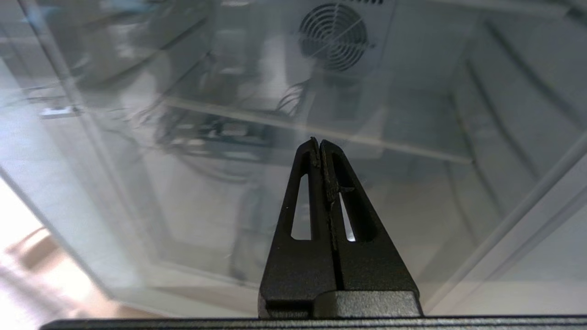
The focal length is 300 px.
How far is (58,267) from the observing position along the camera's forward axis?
36.9 cm

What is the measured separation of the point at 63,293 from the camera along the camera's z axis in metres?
0.349

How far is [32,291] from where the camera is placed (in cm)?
34.9

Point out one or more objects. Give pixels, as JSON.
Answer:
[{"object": "fan", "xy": [333, 36]}]

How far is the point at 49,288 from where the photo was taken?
0.352 m
